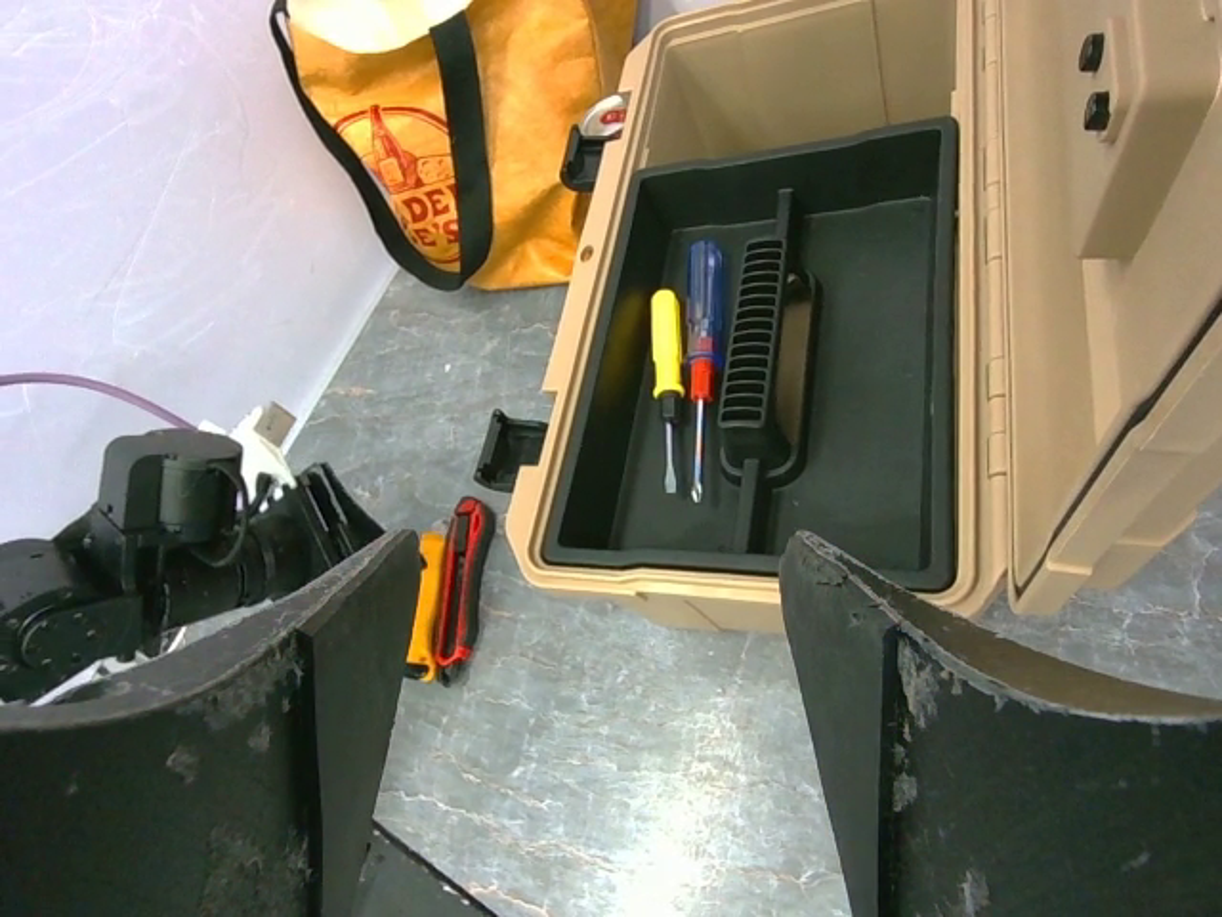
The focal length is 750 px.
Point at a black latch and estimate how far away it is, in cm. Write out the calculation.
Location: (516, 440)
Edge pixels: (500, 490), (520, 420)
Size in pixels = sqrt((520 - 500)^2 + (490 - 420)^2) = 73 px
Real size: about 4.9 cm
Distance = focal length * real size / size in pixels = 750 * 4.9 / 73 = 50.3 cm
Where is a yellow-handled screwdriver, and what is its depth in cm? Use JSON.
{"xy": [663, 306], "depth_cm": 48.7}
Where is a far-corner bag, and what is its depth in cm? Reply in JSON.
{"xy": [443, 104], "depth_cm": 62.3}
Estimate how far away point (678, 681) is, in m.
0.52
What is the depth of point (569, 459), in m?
0.43
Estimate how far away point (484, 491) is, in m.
0.67
